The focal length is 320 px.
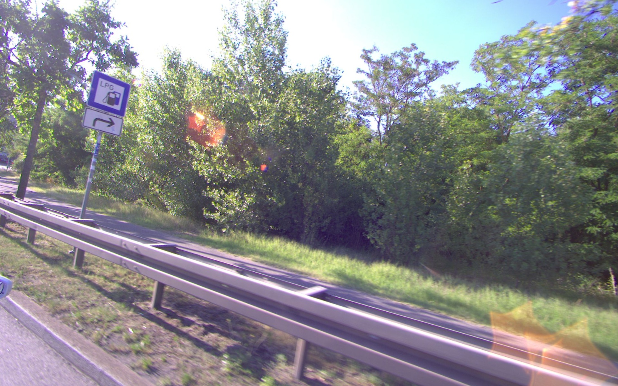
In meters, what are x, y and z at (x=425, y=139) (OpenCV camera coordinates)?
(3.37, -1.76, 9.32)

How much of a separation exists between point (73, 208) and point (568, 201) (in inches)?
655

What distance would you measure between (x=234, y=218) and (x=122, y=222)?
13.6ft

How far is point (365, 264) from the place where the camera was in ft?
27.5

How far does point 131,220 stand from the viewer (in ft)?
37.7

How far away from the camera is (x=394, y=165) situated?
27.8ft

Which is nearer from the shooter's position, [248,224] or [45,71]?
[45,71]

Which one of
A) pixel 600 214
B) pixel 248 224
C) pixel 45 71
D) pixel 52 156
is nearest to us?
pixel 45 71

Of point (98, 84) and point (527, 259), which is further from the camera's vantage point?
point (527, 259)

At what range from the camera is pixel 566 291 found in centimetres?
870

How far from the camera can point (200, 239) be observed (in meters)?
9.25

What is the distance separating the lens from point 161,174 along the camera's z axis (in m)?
12.8

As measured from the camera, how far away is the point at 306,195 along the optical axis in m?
10.2

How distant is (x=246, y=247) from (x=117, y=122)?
4118 millimetres

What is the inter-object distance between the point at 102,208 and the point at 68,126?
22452mm

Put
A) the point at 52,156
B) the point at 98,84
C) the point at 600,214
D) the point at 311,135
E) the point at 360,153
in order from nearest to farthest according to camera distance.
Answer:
1. the point at 98,84
2. the point at 311,135
3. the point at 600,214
4. the point at 360,153
5. the point at 52,156

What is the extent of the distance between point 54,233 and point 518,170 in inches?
363

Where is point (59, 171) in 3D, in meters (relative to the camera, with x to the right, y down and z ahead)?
(-27.59, -3.20, 34.93)

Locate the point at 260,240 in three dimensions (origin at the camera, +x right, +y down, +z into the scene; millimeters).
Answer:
(-1401, 1062, 9008)

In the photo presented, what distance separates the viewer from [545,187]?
7440 millimetres

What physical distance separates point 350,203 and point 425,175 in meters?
5.36

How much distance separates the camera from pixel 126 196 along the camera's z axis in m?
17.3

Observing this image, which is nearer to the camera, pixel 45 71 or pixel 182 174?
pixel 45 71
